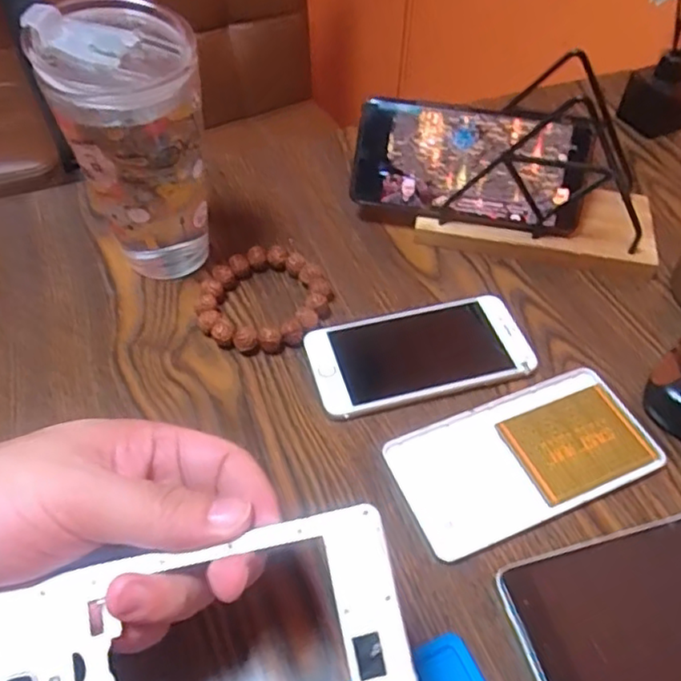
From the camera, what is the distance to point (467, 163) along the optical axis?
0.45 metres

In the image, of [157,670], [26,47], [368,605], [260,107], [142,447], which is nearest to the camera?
[368,605]

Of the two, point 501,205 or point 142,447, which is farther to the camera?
point 501,205

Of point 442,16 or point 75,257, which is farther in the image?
point 442,16

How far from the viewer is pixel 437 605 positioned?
30.3cm

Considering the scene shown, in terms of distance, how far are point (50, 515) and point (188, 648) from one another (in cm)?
12.1

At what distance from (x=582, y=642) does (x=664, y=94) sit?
473 mm

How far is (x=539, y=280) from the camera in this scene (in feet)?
1.46

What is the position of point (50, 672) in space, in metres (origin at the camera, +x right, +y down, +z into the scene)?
(-0.096, 0.110, 0.208)

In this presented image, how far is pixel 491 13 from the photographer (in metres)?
1.34

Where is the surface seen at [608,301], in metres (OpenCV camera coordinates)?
(0.186, -0.027, 0.436)

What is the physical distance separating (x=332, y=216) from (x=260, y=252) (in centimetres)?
7.8

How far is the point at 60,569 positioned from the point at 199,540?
49 millimetres

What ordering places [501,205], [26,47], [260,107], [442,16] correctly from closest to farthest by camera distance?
[26,47], [501,205], [260,107], [442,16]

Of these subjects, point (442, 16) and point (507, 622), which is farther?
point (442, 16)

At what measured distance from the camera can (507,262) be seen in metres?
0.46

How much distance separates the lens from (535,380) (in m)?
0.39

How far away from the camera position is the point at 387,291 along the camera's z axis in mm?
433

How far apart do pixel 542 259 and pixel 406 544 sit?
0.24 m

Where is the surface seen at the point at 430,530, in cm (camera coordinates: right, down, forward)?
(4.6, 9.7, 32.2)

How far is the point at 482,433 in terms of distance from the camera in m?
0.36

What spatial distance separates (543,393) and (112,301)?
0.28 m

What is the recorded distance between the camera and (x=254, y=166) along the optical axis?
0.52 meters
